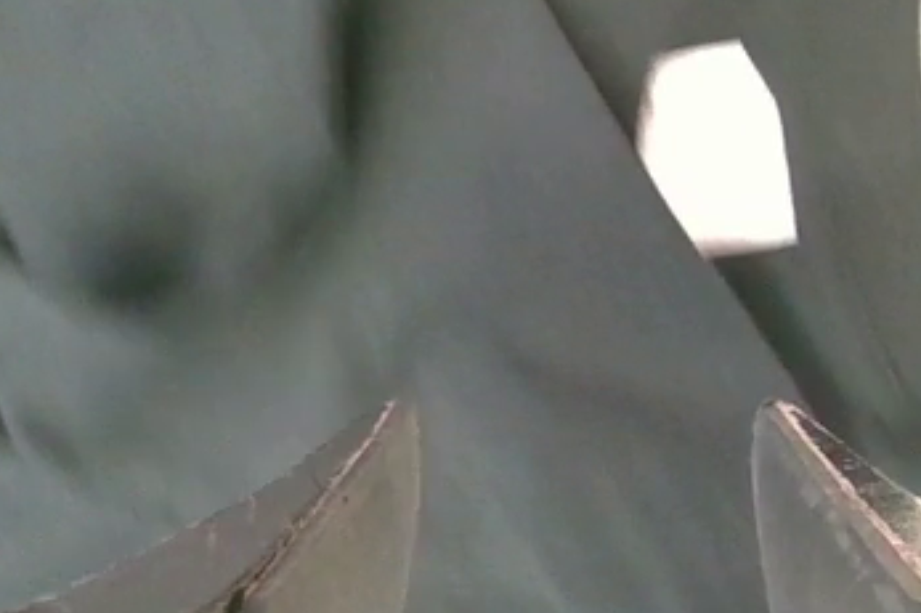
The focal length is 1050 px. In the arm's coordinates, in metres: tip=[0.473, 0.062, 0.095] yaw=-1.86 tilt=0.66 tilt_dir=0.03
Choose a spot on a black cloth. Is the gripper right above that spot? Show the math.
Black cloth: pixel (203, 11)
Where the gripper would land: (675, 290)
Error right in the picture ≈ -0.105 m
Error up in the picture ≈ 0.059 m
Picture right, in the arm's axes = (cos(yaw), sin(yaw)) = (cos(-1.86), sin(-1.86)) = (-0.285, -0.958)
Picture up, in the arm's axes = (-sin(yaw), cos(yaw)) = (0.958, -0.285)
Move = error right × picture right + error up × picture up = -0.105 × (-0.285, -0.958) + 0.059 × (0.958, -0.285) = (0.086, 0.084) m
Goal = tip + move = (0.473, 0.062) + (0.086, 0.084) = (0.559, 0.146) m
Length of the move = √(0.086² + 0.084²) = 0.120 m
Lined up (within 0.02 m)? 0.120 ≥ 0.02, so no
